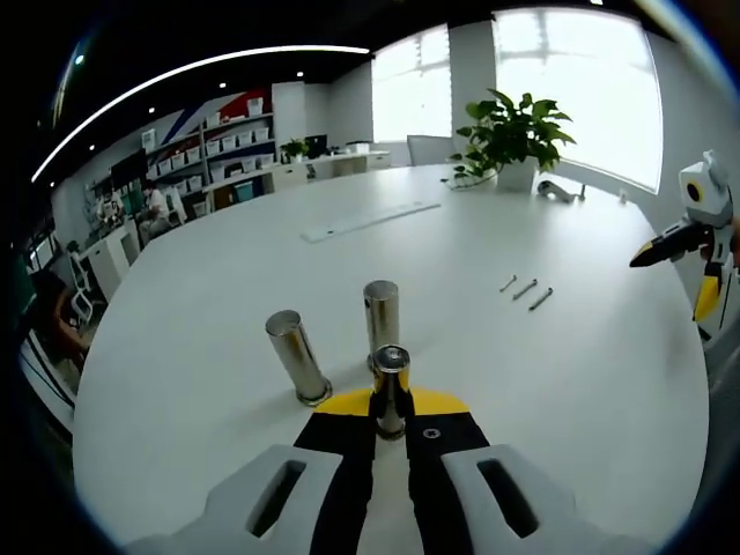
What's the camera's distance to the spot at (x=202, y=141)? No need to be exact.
3.03 metres
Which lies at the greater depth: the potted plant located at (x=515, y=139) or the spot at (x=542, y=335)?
the potted plant located at (x=515, y=139)
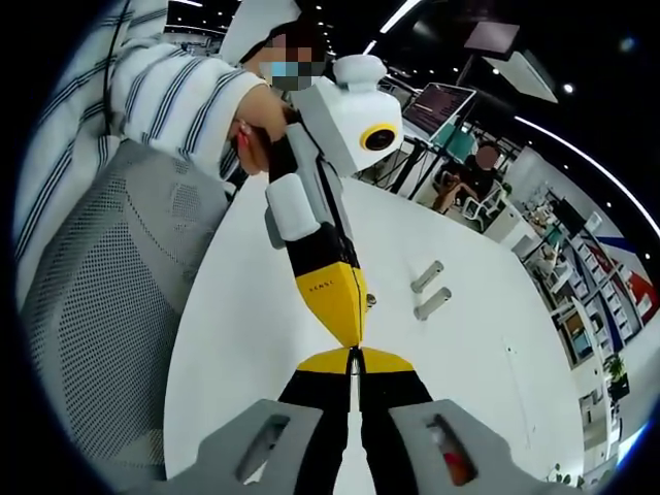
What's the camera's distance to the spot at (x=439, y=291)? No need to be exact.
0.28 metres
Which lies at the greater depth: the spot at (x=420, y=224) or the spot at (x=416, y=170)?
the spot at (x=416, y=170)
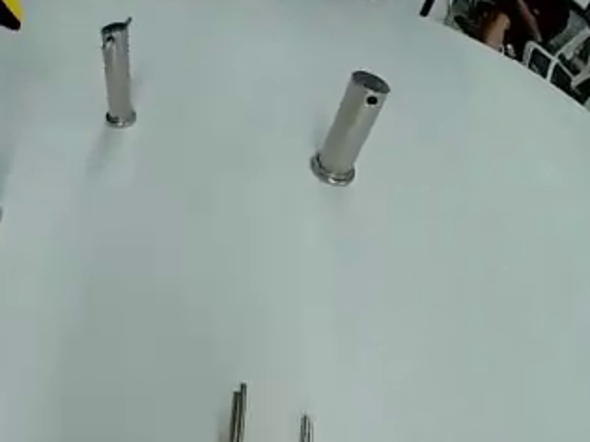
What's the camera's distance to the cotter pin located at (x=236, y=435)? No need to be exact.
0.13 metres
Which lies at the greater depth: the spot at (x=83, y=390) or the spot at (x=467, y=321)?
the spot at (x=467, y=321)
